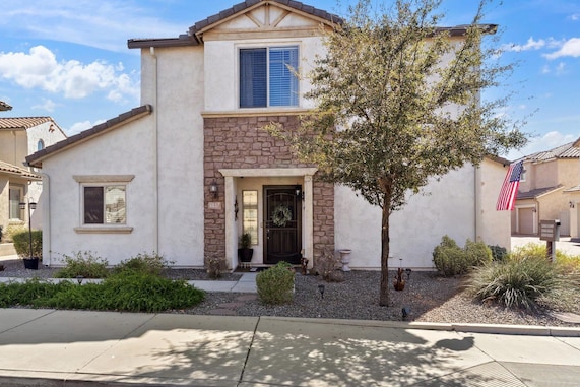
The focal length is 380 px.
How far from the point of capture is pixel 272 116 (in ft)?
33.8

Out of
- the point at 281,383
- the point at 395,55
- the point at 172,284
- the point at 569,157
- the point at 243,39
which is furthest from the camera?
the point at 569,157

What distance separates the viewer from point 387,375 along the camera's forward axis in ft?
14.4

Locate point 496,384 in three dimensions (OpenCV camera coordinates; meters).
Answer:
(2.31, 2.14, 4.26)

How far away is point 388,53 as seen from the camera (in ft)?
20.1

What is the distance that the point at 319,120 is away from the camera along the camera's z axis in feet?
22.2

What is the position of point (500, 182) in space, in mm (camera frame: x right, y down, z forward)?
(5907, -313, 10793)

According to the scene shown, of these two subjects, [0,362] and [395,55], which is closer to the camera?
[0,362]

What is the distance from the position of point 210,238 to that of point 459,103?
23.0 feet

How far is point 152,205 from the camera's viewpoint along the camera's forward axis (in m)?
10.8

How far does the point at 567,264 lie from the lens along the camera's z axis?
9.25 meters

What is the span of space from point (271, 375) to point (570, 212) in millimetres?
29667

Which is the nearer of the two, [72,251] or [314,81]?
[314,81]

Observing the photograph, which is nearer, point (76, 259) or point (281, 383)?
point (281, 383)

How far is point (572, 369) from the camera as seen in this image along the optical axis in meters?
4.72

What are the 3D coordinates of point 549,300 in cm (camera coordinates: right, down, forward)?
(468, 193, 691)

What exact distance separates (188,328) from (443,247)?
6.90 m

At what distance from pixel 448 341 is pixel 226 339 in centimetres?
326

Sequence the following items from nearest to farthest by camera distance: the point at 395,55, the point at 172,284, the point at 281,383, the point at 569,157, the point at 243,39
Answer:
the point at 281,383
the point at 395,55
the point at 172,284
the point at 243,39
the point at 569,157

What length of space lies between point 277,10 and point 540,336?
9.42m

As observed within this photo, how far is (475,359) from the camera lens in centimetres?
496

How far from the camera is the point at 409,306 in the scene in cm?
716

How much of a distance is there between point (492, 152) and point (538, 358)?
3223 millimetres
